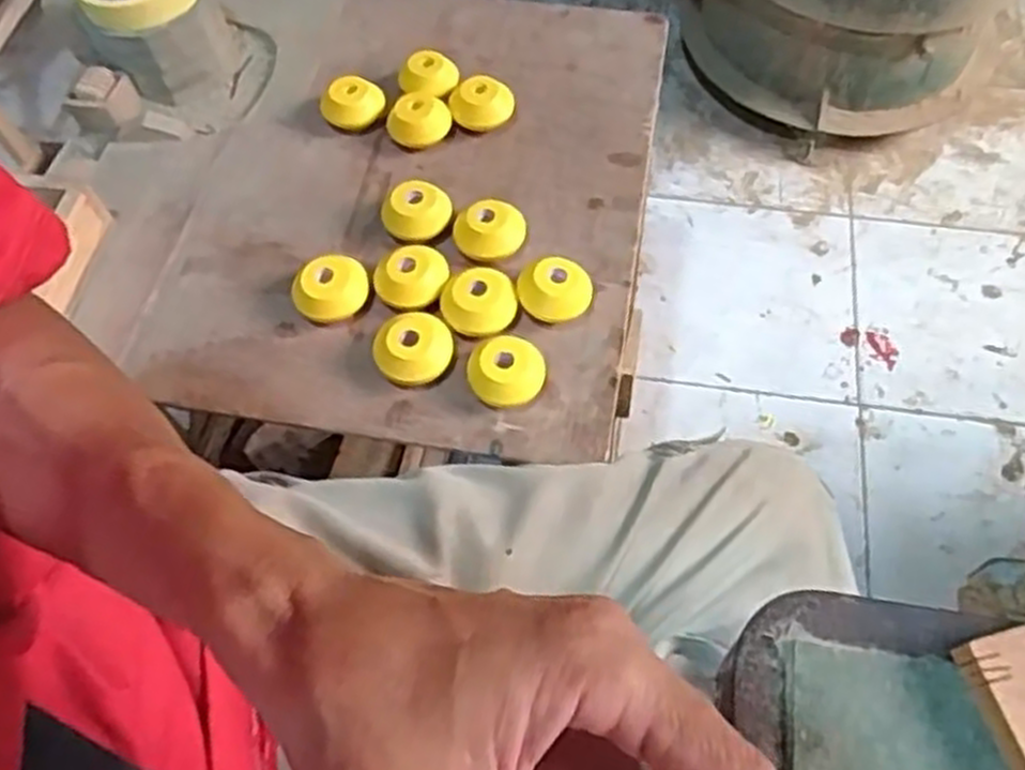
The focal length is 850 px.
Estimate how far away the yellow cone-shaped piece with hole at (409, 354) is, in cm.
54.9
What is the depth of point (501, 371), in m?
0.53
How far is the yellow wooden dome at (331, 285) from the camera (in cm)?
57.4
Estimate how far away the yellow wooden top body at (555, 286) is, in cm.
57.0
